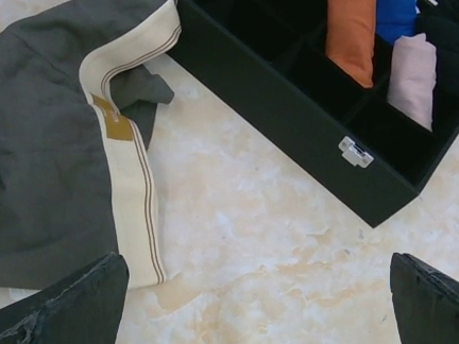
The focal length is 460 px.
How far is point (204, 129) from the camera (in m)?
0.443
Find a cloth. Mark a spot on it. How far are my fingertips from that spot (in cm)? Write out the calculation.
Where the fingertips would meet: at (257, 264), depth ≈ 14.9 cm
Cloth: at (19, 196), depth ≈ 29.7 cm
Ahead = object depth - fingertip depth = 29.7 - 14.9 = 14.8 cm
Right of the fingertips ≈ -15.4 cm
Down from the fingertips ≈ -2.5 cm
Straight-line distance = √(ahead² + right² + down²) = √(14.8² + (-15.4)² + (-2.5)²) = 21.5 cm
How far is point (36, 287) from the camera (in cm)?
31.6
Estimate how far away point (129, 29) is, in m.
0.387
